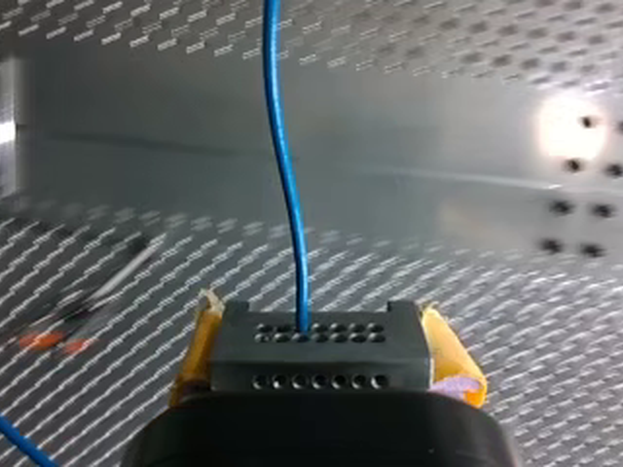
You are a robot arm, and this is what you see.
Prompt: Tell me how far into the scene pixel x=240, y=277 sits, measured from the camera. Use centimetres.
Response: Roughly 46.0 cm.

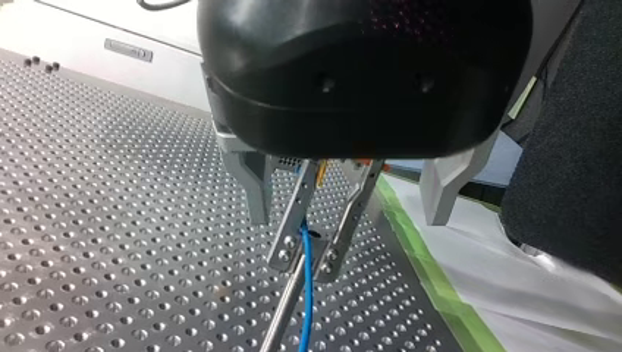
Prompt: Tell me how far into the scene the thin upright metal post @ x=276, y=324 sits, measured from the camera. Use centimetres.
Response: Roughly 20.5 cm.

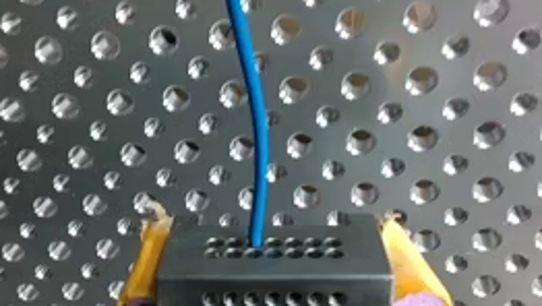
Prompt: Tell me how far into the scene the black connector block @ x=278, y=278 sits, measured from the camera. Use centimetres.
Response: Roughly 10.7 cm.

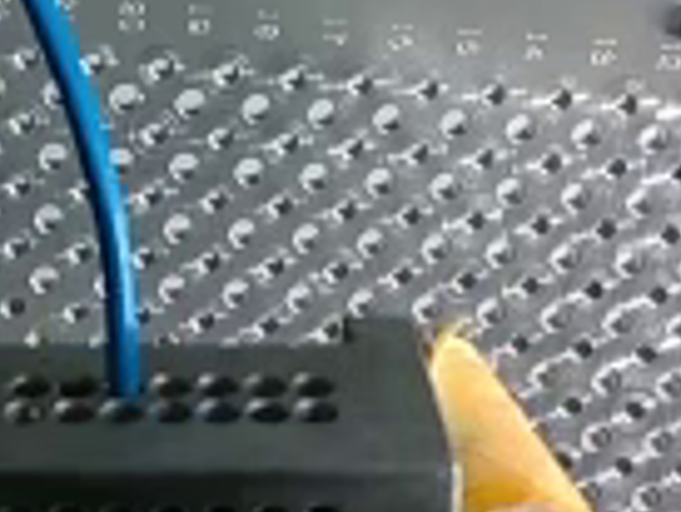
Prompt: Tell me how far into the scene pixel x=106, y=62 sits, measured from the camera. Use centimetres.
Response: Roughly 43.6 cm.

